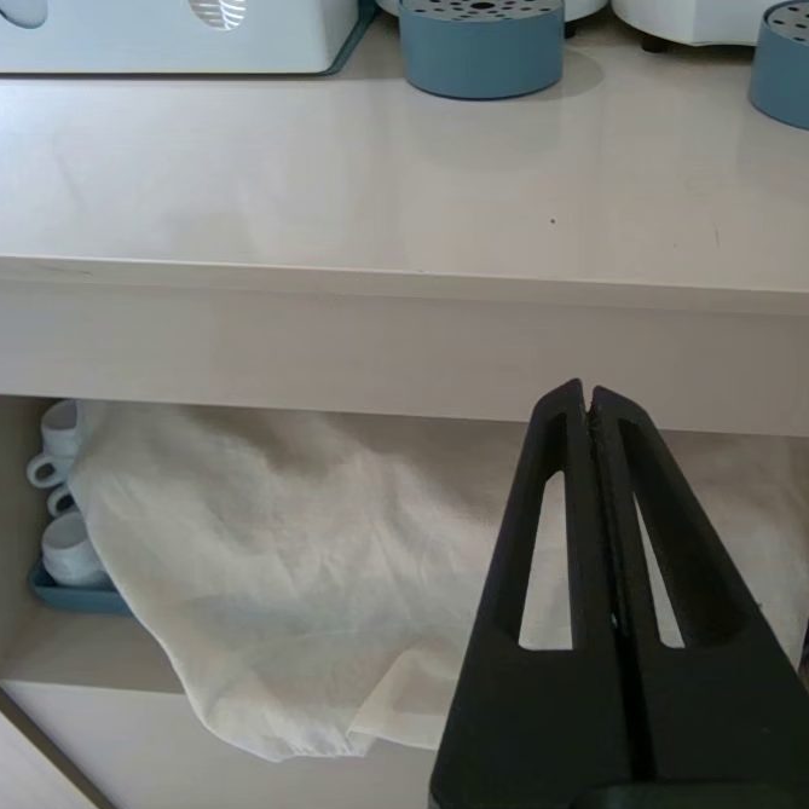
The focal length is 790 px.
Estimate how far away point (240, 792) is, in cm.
91.8
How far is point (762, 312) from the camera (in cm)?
39.0
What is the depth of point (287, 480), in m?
0.718
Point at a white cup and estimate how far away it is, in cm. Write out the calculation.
Location: (69, 558)
Opposite edges: (54, 521), (83, 587)
Size in pixels = √((83 − 54)² + (587 − 521)²) = 72 px
Real size ≈ 7.3 cm
Distance from the camera = focal length × real size ÷ size in pixels = 790 × 7.3 ÷ 72 = 80.1 cm
